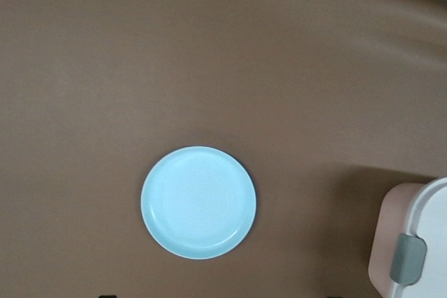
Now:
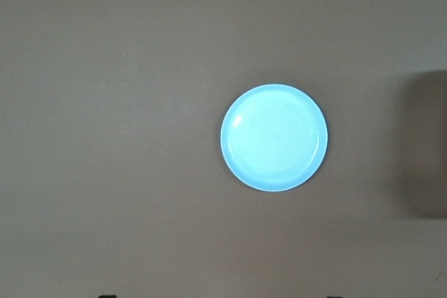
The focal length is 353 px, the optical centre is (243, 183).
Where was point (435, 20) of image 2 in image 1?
[380, 119]
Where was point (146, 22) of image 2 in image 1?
[83, 46]
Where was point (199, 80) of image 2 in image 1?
[131, 123]
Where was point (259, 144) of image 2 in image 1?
[183, 205]
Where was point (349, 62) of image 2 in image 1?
[291, 140]
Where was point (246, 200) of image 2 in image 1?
[158, 260]
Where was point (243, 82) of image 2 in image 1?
[178, 136]
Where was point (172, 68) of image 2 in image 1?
[103, 103]
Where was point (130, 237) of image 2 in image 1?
[18, 278]
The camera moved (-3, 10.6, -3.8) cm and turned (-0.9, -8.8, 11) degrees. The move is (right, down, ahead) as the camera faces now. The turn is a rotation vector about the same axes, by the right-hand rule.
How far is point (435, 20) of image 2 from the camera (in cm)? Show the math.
Match in image 1: (380, 119)
Lens distortion: small
Corrected for the turn = (380, 119) rotated by (0.9, 8.8, -11) degrees = (430, 76)
Disparity in y = 76 − 20 = 56 px
Pixels from centre = 76 − 183 = -107 px
Depth = (focal length × move down − pixels from centre × move ahead) / disparity = (353 × 10.6 − (-107) × (-3.8)) / 56 = (3741.8 − 406.6) / 56 = 3335.2 / 56 = 59.6 cm
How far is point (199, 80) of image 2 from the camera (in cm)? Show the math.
Match in image 1: (131, 123)
Lens distortion: small
Corrected for the turn = (131, 123) rotated by (0.9, 8.8, -11) degrees = (178, 136)
Disparity in y = 136 − 80 = 56 px
Pixels from centre = 136 − 183 = -47 px
Depth = (focal length × move down − pixels from centre × move ahead) / disparity = (353 × 10.6 − (-47) × (-3.8)) / 56 = (3741.8 − 178.6) / 56 = 3563.2 / 56 = 63.6 cm
